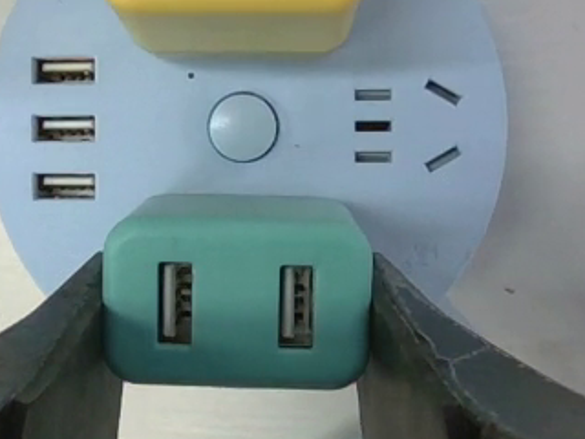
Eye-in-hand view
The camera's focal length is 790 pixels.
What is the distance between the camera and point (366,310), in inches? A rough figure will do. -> Around 5 inches.
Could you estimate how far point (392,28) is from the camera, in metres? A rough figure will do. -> Around 0.16 metres.
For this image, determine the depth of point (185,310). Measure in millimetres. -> Around 118 millimetres.
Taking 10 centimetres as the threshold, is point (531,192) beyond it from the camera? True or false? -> True.
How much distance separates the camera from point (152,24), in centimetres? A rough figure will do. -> Around 12 centimetres.
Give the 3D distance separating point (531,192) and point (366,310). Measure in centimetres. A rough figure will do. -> Around 9 centimetres.
